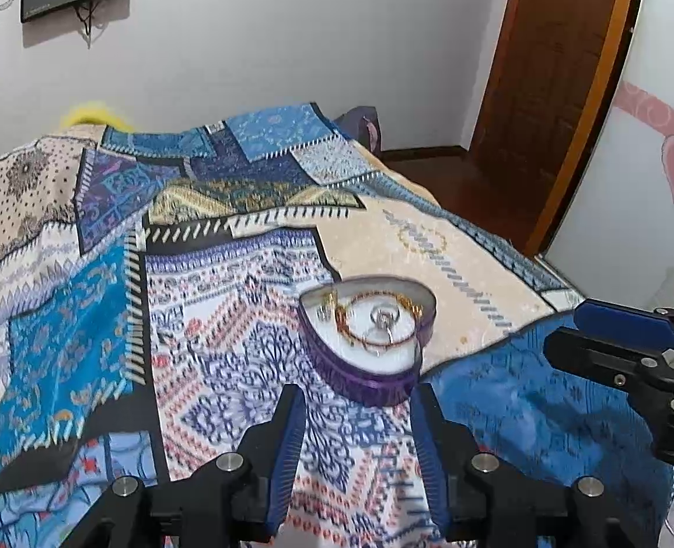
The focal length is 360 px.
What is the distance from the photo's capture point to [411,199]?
1.851ft

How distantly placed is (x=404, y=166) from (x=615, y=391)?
1.899 m

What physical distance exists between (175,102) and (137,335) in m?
1.274

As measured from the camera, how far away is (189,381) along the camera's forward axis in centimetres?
21.3

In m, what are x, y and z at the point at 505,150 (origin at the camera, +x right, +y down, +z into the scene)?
(0.968, -0.740, 1.847)

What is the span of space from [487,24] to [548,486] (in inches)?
90.02

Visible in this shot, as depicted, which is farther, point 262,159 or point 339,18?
point 339,18

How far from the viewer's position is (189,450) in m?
0.170

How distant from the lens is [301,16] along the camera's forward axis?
3.884 ft

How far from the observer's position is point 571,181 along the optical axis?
99.6 centimetres

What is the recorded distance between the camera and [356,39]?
1371 millimetres

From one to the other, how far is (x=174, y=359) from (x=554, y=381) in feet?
0.899

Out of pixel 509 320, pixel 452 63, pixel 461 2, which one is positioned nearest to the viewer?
pixel 509 320

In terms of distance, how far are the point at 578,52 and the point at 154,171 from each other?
6.089ft

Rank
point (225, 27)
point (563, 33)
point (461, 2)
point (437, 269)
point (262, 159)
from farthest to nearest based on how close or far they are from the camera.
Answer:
point (461, 2) → point (563, 33) → point (225, 27) → point (262, 159) → point (437, 269)

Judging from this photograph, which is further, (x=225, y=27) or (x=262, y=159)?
(x=225, y=27)

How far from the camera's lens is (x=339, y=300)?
0.268 m

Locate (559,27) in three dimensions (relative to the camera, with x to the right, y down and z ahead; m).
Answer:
(1.089, -1.298, 1.232)

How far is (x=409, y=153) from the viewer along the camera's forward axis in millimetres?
2003

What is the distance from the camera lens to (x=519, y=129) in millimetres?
1709

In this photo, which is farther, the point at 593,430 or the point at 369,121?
the point at 369,121

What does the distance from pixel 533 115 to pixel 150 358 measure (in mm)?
2034

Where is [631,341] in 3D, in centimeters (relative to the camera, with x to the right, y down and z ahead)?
(12.8, 2.7, 11.6)
